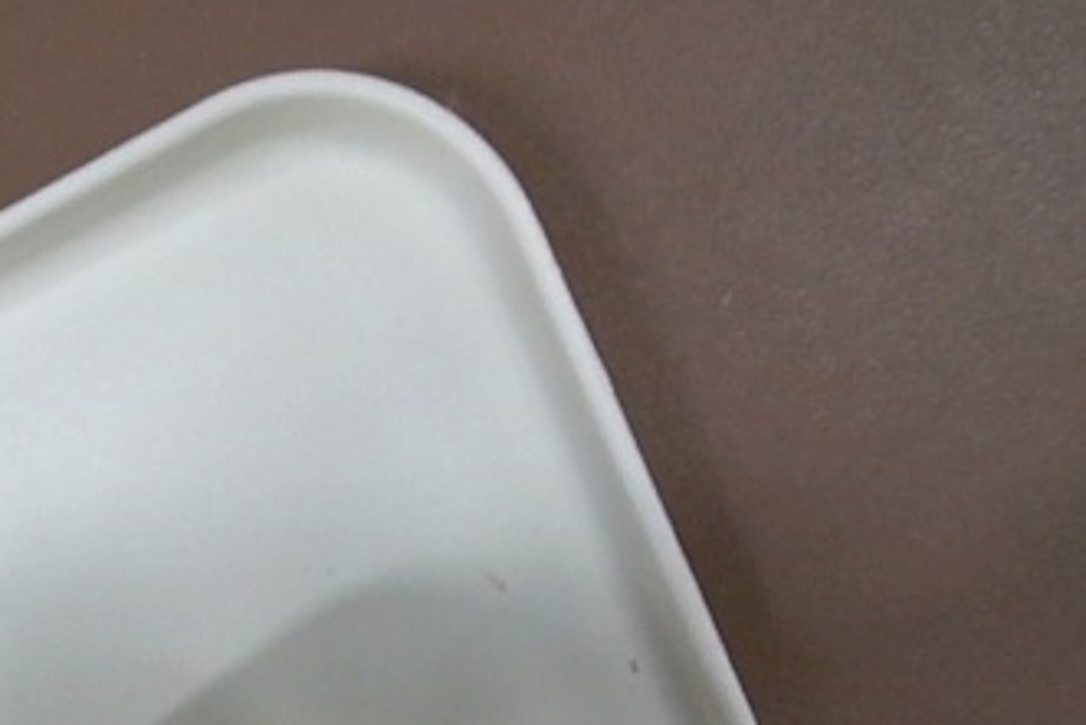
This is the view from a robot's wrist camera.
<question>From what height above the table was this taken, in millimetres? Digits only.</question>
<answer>181</answer>
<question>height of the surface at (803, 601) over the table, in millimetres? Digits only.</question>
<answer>0</answer>
